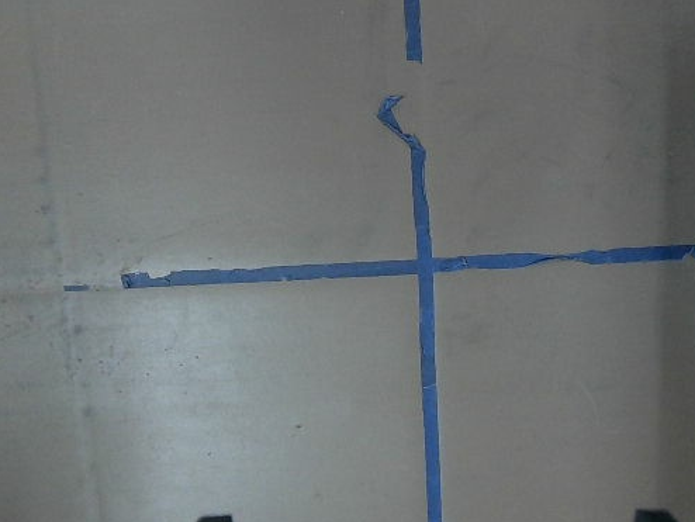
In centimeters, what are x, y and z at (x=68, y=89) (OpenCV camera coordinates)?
(-18.6, -11.5, 45.1)

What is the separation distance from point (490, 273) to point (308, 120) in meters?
0.160

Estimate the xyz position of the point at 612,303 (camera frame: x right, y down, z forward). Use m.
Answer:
(0.181, 0.029, 0.434)

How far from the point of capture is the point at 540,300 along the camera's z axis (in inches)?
17.26

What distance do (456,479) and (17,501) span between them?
12.70 inches

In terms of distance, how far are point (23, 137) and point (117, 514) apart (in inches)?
10.84

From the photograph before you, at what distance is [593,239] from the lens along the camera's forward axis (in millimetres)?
431

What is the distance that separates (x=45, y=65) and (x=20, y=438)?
0.863ft

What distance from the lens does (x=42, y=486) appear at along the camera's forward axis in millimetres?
483

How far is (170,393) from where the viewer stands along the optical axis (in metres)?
0.467

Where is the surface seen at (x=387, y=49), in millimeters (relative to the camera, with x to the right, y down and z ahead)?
(26, -138, 431)

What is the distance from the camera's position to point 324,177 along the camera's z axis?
0.443m

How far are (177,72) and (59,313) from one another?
186 mm

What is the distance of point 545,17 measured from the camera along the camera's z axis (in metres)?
0.420

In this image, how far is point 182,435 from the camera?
0.470 m

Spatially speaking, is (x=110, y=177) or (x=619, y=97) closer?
(x=619, y=97)

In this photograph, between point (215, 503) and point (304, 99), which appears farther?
point (215, 503)

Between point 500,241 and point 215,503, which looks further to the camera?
point 215,503

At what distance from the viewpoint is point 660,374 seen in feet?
1.431

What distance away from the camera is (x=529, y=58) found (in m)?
0.424

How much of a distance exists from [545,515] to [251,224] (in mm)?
294
